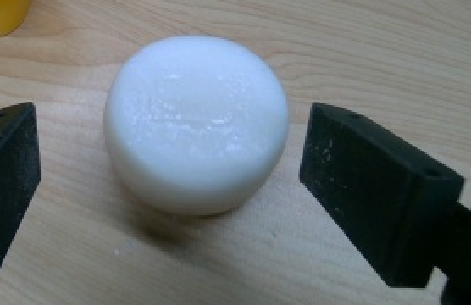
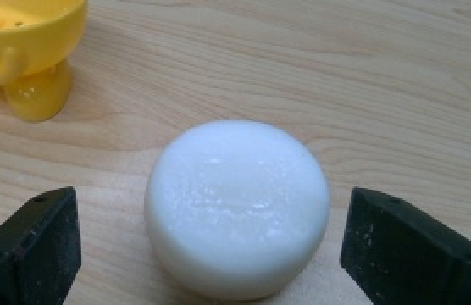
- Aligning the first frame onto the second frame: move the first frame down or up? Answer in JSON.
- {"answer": "down"}
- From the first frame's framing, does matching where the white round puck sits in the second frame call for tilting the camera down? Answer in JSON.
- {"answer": "no"}
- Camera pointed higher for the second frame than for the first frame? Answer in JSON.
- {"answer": "yes"}
